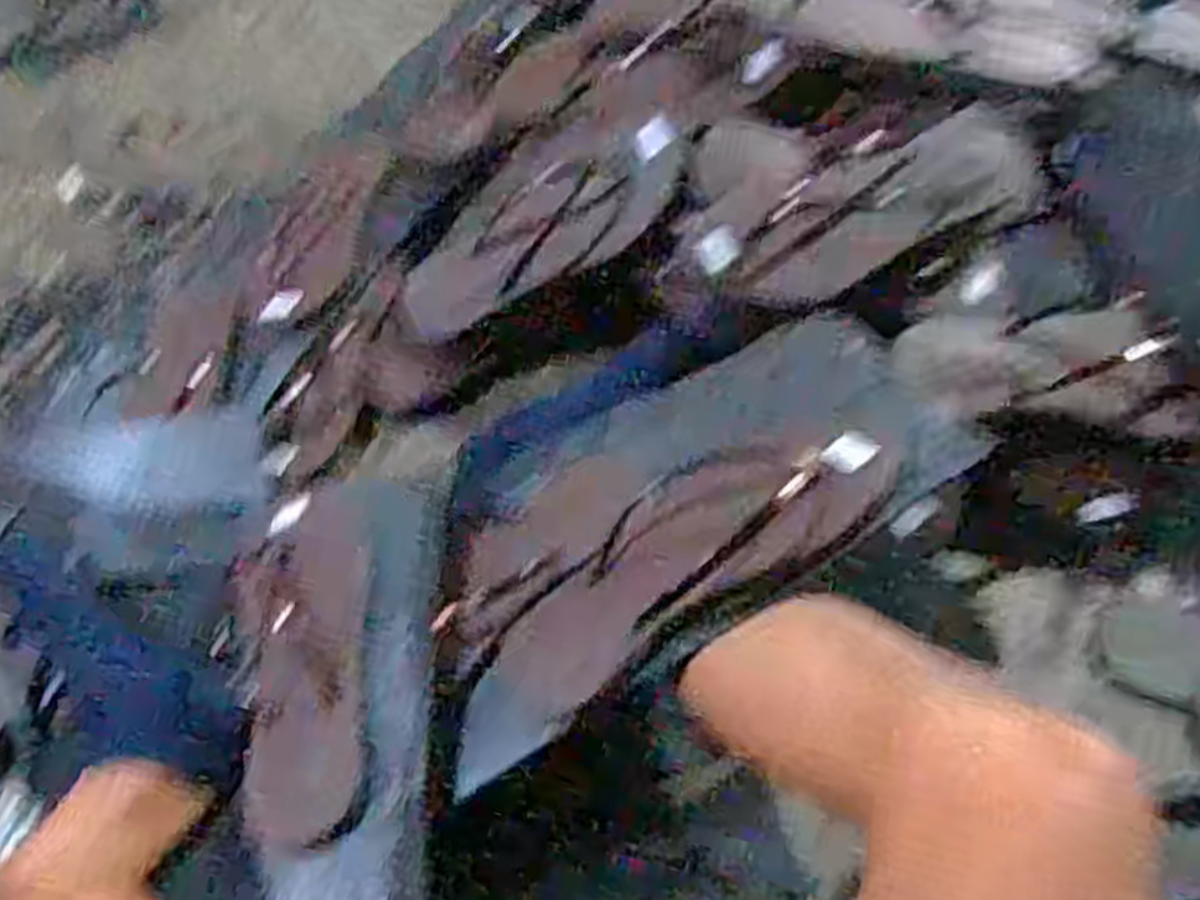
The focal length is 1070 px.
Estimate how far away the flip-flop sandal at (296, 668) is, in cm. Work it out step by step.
Edges: (311, 493), (308, 850)
Actual size ≈ 21.4 cm
Size in pixels = √((311 − 308)² + (850 − 493)²) = 357 px
Distance = focal length × actual size / size in pixels = 1070 × 21.4 / 357 = 64.1 cm
